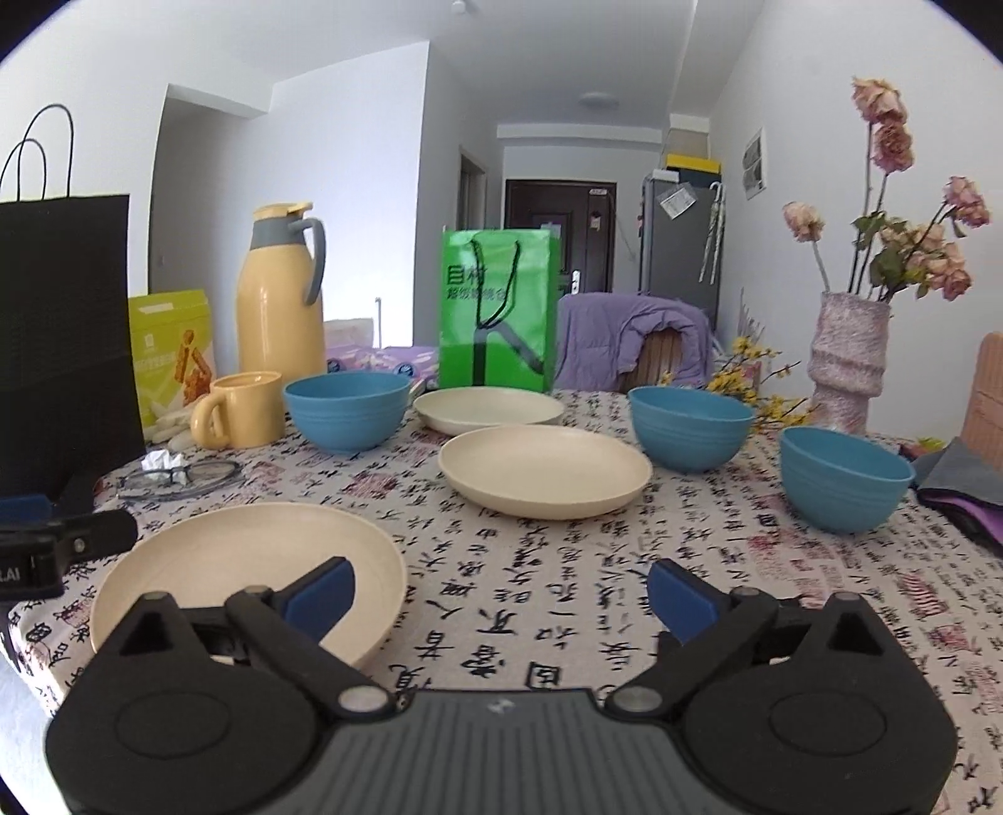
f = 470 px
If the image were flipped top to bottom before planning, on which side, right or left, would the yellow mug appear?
left

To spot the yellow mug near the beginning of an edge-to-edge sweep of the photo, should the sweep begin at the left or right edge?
left

